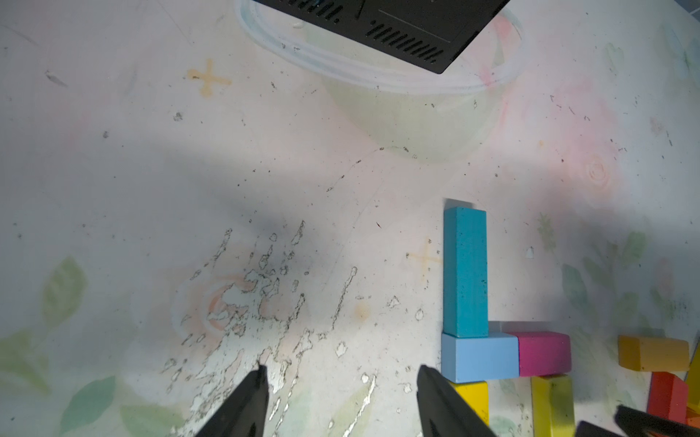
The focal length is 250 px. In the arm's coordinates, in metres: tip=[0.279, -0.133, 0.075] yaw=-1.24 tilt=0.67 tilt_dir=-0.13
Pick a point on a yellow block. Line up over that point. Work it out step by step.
Yellow block: pixel (552, 392)
Spot straight below the gripper: (310, 326)
Offset right in the image ≈ 0.188 m
Offset up in the image ≈ -0.058 m
Image right, in the arm's axes = (cos(yaw), sin(yaw)) = (cos(-1.24), sin(-1.24)) = (0.325, -0.946)
Image up, in the arm's axes = (-sin(yaw), cos(yaw)) = (0.946, 0.325)
Move = offset right × image right + offset up × image up = 0.188 × (0.325, -0.946) + (-0.058) × (0.946, 0.325) = (0.006, -0.197) m
New position = tip + move = (0.279, -0.133) + (0.006, -0.197) = (0.285, -0.330) m
Length of the move = √(0.006² + (-0.197)²) = 0.197 m
Lined up to begin with (within 0.02 m)? 0.197 ≥ 0.02, so no
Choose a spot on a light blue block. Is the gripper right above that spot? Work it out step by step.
Light blue block: pixel (475, 358)
Spot straight below the gripper: (310, 326)
Offset right in the image ≈ 0.114 m
Offset up in the image ≈ -0.026 m
Image right, in the arm's axes = (cos(yaw), sin(yaw)) = (cos(-1.24), sin(-1.24)) = (0.325, -0.946)
Image up, in the arm's axes = (-sin(yaw), cos(yaw)) = (0.946, 0.325)
Move = offset right × image right + offset up × image up = 0.114 × (0.325, -0.946) + (-0.026) × (0.946, 0.325) = (0.012, -0.116) m
New position = tip + move = (0.279, -0.133) + (0.012, -0.116) = (0.291, -0.249) m
Length of the move = √(0.012² + (-0.116)²) = 0.117 m
Lined up (within 0.02 m)? 0.117 ≥ 0.02, so no
